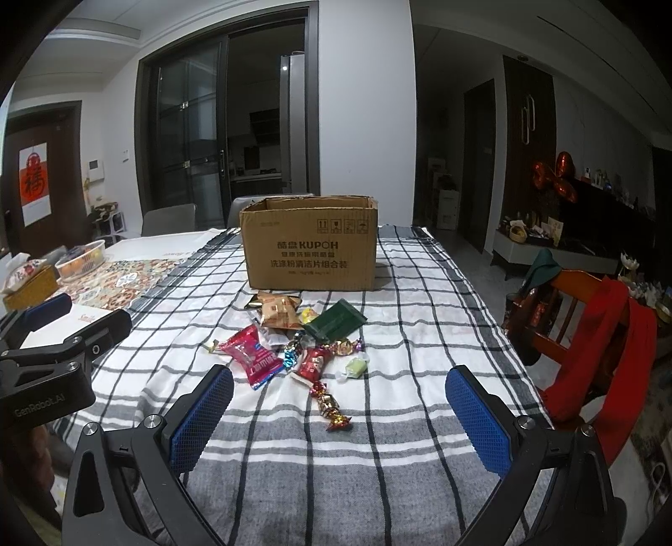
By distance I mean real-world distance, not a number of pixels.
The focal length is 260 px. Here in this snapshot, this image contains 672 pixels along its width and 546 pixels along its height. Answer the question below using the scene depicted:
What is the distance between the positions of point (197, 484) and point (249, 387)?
0.134 meters

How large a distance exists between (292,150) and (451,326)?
1.679 metres

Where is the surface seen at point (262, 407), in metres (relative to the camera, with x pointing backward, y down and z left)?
(-0.247, 0.125, 0.082)

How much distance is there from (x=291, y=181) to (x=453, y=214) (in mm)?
2570

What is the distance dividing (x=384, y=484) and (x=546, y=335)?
23.01 inches

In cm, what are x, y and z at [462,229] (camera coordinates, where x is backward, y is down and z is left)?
(-325.5, -83.2, -170.9)

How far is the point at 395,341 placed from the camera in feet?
1.130

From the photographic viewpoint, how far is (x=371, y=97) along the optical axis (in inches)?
48.62

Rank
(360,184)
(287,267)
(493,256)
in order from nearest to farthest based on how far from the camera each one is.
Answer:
1. (287,267)
2. (360,184)
3. (493,256)

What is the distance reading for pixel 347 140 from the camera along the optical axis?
4.555ft

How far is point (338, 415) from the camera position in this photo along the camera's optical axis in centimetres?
23.0

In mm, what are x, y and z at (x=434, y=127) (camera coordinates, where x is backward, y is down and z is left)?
(-3094, -2385, -1389)

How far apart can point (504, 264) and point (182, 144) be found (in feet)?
10.131

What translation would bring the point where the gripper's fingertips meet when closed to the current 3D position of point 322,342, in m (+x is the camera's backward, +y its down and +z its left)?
(-0.204, 0.033, 0.023)

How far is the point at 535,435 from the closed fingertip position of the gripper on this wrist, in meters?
0.097

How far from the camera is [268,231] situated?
0.415 meters

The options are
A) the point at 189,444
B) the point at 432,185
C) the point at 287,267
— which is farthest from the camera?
the point at 432,185

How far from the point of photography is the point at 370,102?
1255 mm

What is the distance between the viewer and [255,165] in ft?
11.818

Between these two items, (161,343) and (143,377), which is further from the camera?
(161,343)

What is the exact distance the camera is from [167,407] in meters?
0.230

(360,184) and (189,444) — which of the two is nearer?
(189,444)

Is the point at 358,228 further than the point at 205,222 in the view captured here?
No

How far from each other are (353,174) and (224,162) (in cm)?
93.9

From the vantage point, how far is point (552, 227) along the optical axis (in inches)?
74.86

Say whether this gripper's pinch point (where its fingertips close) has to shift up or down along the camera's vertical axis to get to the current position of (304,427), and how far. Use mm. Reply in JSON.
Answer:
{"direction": "down", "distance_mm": 100}

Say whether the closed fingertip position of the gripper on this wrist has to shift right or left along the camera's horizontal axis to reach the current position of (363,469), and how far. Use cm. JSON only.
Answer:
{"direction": "right", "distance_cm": 2.0}
